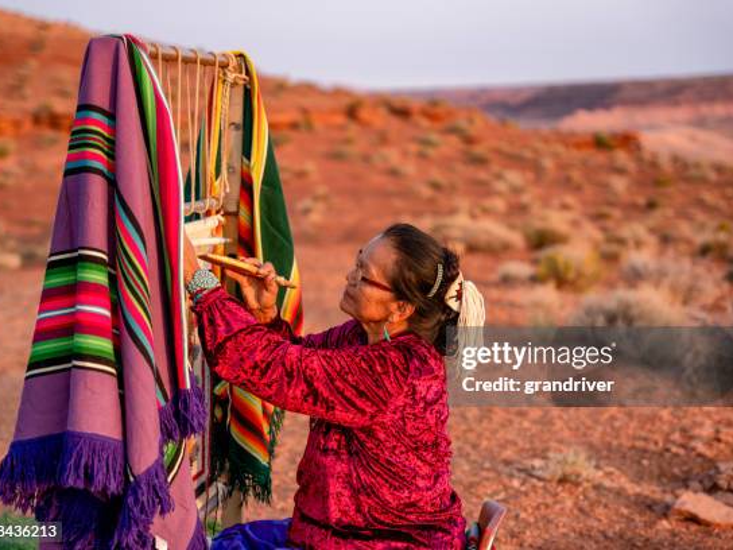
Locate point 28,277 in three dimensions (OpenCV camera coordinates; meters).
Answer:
(-4.95, 0.03, 11.48)

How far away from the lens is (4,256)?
12368mm

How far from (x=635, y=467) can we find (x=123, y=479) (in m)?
4.56

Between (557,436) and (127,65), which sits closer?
(127,65)

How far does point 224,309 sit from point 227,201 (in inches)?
36.5

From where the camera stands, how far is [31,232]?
54.5ft

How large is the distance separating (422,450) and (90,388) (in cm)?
102

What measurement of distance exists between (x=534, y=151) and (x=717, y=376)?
2782 cm

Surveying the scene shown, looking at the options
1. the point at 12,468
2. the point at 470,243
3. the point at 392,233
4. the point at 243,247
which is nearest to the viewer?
the point at 12,468

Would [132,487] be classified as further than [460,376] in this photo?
No

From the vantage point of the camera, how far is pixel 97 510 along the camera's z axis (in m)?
1.99

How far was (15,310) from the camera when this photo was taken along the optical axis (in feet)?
31.3

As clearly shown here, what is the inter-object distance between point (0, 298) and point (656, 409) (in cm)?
808

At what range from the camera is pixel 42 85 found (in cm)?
3335

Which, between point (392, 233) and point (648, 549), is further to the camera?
point (648, 549)

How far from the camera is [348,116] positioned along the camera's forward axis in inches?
1436

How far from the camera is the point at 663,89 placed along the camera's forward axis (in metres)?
79.4

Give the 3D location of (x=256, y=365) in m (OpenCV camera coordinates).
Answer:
(-0.30, 0.25, 2.14)

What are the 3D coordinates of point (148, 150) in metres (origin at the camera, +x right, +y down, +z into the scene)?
(-0.59, -0.34, 2.10)

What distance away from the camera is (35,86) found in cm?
3307

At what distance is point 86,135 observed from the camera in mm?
2015

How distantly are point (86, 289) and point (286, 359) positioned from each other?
0.55 metres

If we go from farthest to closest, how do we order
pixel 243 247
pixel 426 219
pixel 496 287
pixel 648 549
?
pixel 426 219, pixel 496 287, pixel 648 549, pixel 243 247
